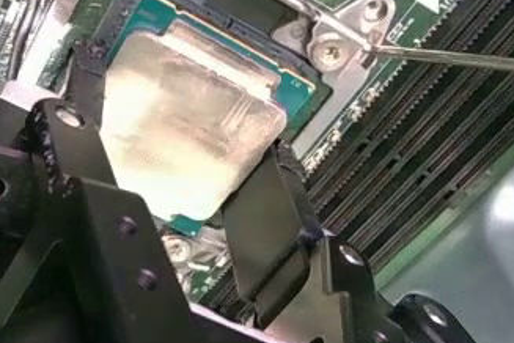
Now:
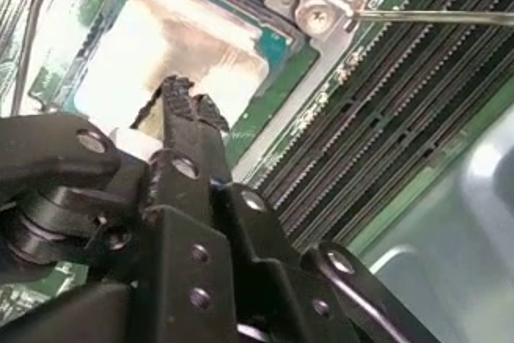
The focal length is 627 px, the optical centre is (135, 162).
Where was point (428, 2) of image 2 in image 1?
[453, 36]
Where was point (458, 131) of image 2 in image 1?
[482, 171]
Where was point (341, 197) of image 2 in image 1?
[354, 240]
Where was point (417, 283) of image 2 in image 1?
hidden
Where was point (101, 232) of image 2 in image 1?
moved
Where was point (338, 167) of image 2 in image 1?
[351, 209]
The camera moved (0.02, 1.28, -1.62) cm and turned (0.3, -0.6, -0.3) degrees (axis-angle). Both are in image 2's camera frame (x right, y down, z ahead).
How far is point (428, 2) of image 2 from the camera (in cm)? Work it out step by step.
Same point in image 1: (453, 36)
Lens distortion: small
Without the rotation = (453, 36) rotated by (-0.3, 0.6, 0.3) degrees = (462, 40)
Parallax in y = 40 - 2 = 38 px
Pixels from centre = 40 - 162 = -122 px
Depth = (focal length × move down - pixels from centre × move ahead) / parallax = (627 × 1.28 - (-122) × (-1.62)) / 38 = (802.56 - 197.64) / 38 = 604.92 / 38 = 15.9 cm
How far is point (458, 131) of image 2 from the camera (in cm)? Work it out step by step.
Same point in image 1: (482, 171)
Lens distortion: small
Without the rotation = (482, 171) rotated by (-0.3, 0.6, 0.3) degrees = (491, 176)
Parallax in y = 176 - 131 = 45 px
Pixels from centre = 176 - 162 = 14 px
Depth = (focal length × move down - pixels from centre × move ahead) / parallax = (627 × 1.28 - 14 × (-1.62)) / 45 = (802.56 - (-22.68)) / 45 = 825.24 / 45 = 18.3 cm
